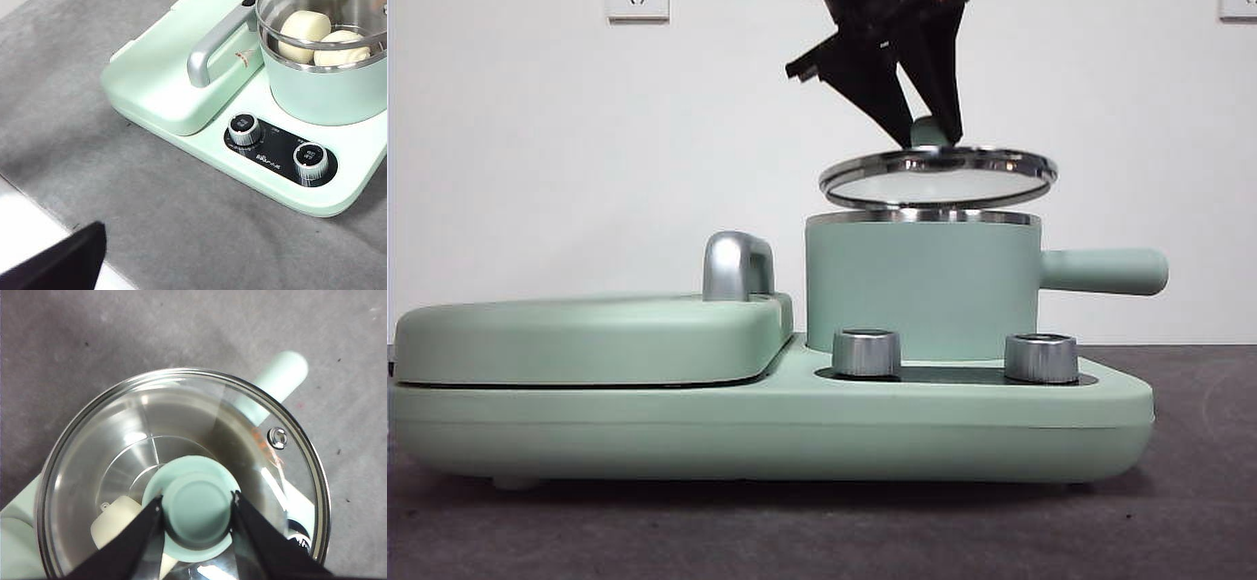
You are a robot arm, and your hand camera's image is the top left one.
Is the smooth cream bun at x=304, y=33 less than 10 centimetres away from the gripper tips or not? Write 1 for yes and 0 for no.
0

